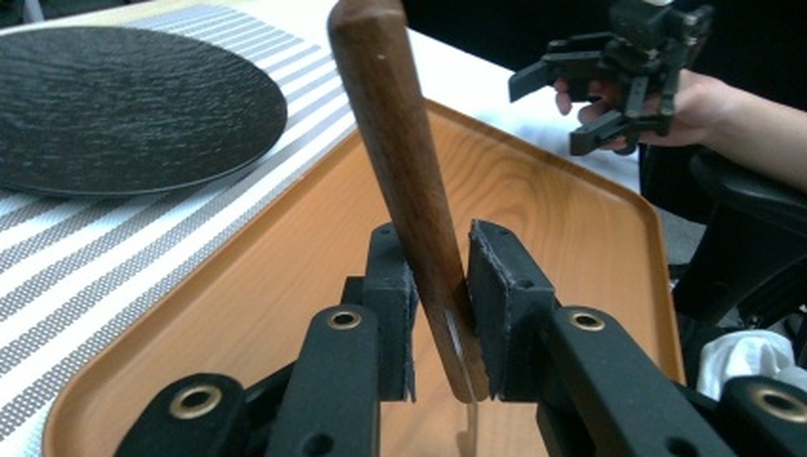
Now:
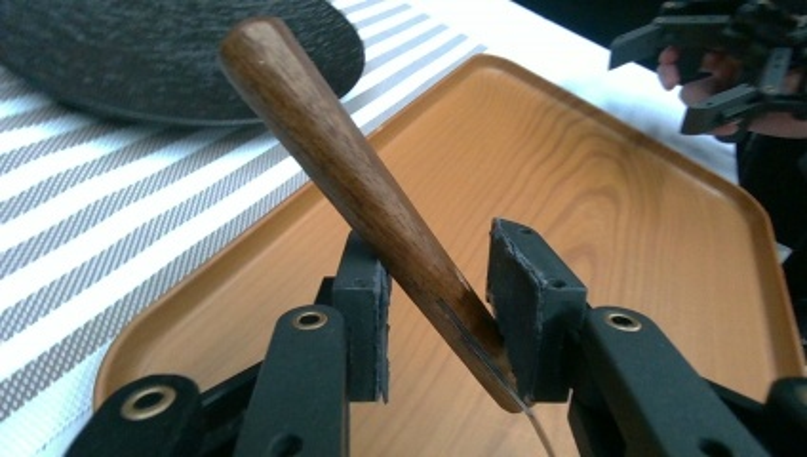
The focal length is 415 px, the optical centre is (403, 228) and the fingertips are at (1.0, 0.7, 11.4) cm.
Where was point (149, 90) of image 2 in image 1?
[86, 166]
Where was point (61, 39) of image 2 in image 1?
[1, 127]
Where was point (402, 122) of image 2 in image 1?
[322, 171]
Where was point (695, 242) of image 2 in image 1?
[595, 247]
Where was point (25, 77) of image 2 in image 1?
out of view
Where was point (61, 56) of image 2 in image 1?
[2, 144]
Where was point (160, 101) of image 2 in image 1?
[97, 175]
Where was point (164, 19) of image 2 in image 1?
[100, 96]
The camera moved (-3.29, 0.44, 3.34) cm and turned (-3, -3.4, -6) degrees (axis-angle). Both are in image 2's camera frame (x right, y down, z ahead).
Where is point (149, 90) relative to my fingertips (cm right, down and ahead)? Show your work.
In image 1: (86, 166)
Lens distortion: small
With the camera's turn undone = (86, 166) rotated by (3, 3.4, 6) degrees = (129, 116)
Parallax in y = 116 - 90 = 26 px
Pixels from centre = 116 - 228 = -112 px
Depth = (focal length * move down - pixels from centre * move ahead) / parallax = (415 * 0.44 - (-112) * 3.34) / 26 = (182.6 - (-374.08)) / 26 = 556.68 / 26 = 21.4 cm
Right of the camera ~ -13.3 cm
Down from the camera ~ -7.2 cm
From the fingertips = (right, down, depth) - fingertips = (-13.3, -7.2, 21.4) - (1.0, 0.7, 11.4) = (-14.3, -7.9, 10.0) cm
Between the fingers? no
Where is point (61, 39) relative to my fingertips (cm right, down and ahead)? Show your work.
In image 1: (1, 127)
Lens distortion: small
With the camera's turn undone = (1, 127) rotated by (3, 3.4, 6) degrees = (53, 71)
Parallax in y = 71 - 39 = 32 px
Pixels from centre = 71 - 228 = -157 px
Depth = (focal length * move down - pixels from centre * move ahead) / parallax = (415 * 0.44 - (-157) * 3.34) / 32 = (182.6 - (-524.38)) / 32 = 706.98 / 32 = 22.1 cm
Right of the camera ~ -18.4 cm
Down from the camera ~ -10.2 cm
From the fingertips = (right, down, depth) - fingertips = (-18.4, -10.2, 22.1) - (1.0, 0.7, 11.4) = (-19.4, -10.9, 10.7) cm
Between the fingers? no
